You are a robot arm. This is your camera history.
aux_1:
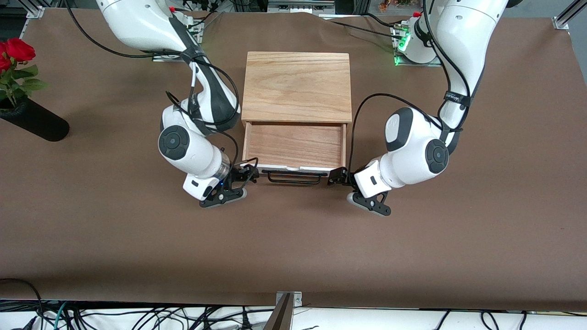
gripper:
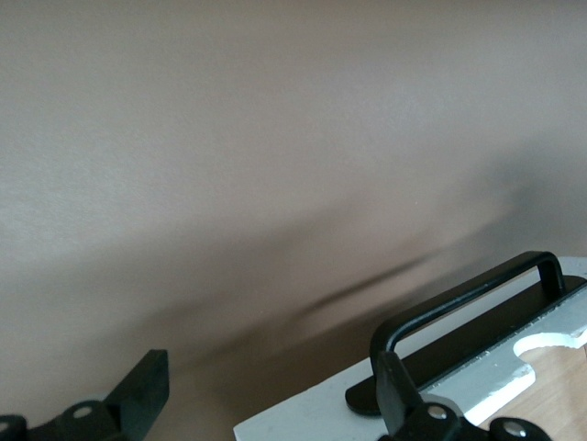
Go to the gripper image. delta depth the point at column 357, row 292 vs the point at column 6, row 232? approximately 12.5cm
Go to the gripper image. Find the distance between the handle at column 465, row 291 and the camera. approximately 23.4cm
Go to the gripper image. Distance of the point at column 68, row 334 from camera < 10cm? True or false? false
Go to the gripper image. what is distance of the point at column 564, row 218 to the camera approximately 53.0cm
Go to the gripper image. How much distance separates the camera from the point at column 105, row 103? approximately 26.4cm
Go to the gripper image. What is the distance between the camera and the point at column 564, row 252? approximately 52.8cm
